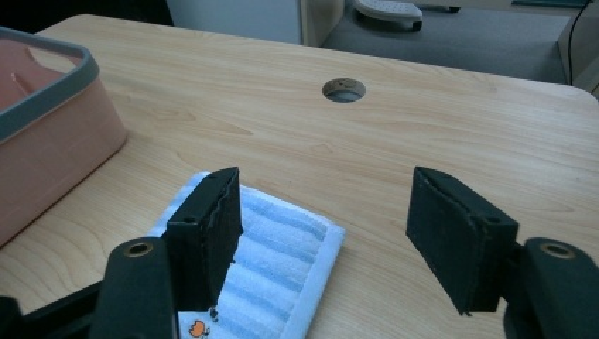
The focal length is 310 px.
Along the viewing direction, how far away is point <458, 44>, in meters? From the viewpoint of this photo, point <458, 44> is 1.545 m away.
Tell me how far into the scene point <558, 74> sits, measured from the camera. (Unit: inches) Measured from the camera, point <558, 74> is 52.1 in away.
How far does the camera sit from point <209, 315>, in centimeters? Seen from the camera, point <209, 315> lies at a depth of 17.6 cm.
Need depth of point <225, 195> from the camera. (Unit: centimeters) Point <225, 195> has a depth from the camera of 8.6 cm.
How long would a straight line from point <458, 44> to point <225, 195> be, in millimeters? Going straight from point <458, 44> to point <225, 195> covers 1800 mm.
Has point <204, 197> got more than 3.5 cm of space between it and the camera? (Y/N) Y
